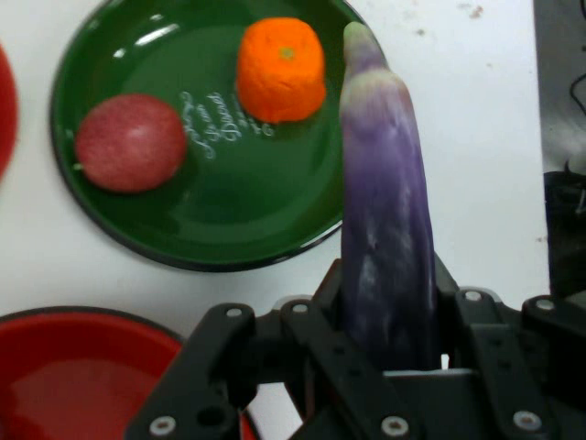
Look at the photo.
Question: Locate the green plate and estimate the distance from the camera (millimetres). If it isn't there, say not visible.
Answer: <184, 210>, 348 millimetres

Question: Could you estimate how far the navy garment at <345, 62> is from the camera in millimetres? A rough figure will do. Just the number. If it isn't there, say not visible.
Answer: not visible

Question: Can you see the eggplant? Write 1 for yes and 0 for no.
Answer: 1

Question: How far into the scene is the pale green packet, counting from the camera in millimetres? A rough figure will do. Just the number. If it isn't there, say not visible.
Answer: not visible

